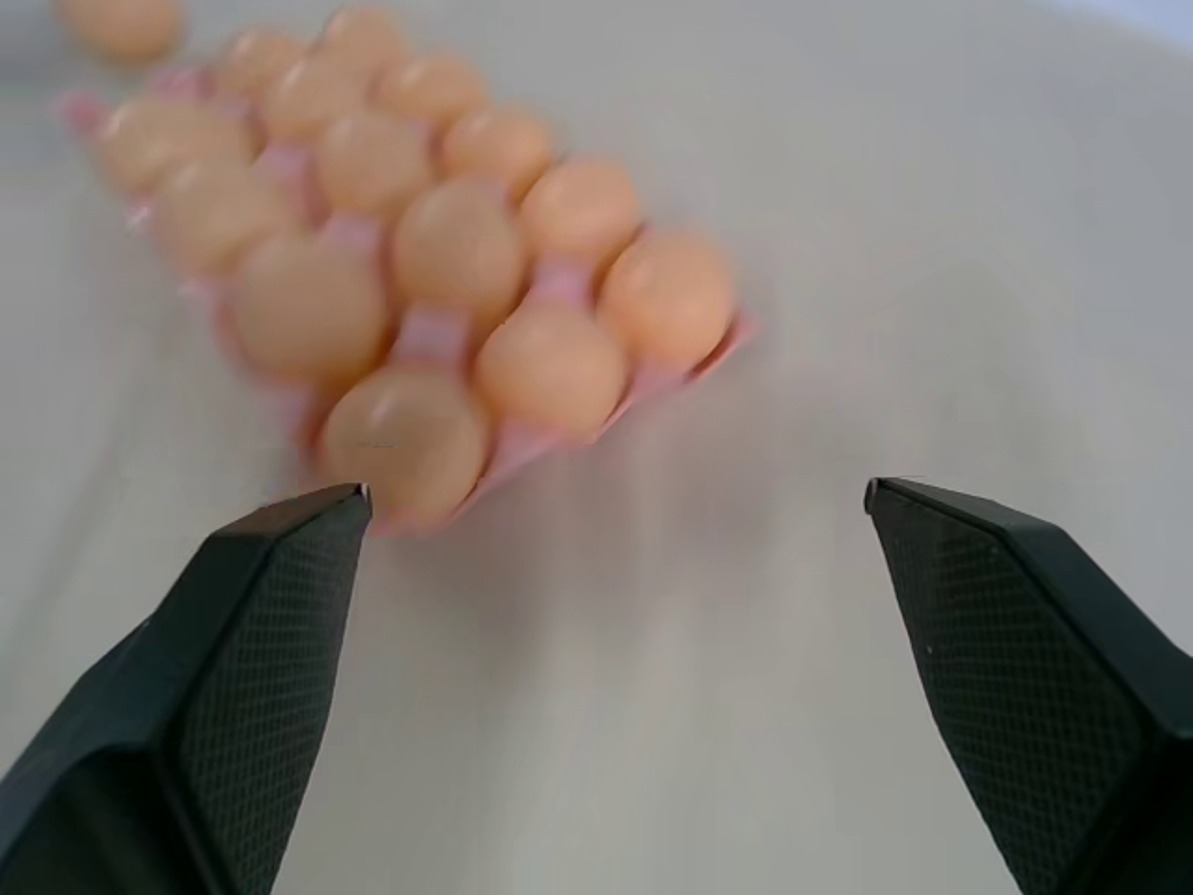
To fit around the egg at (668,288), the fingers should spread 0.037 m.
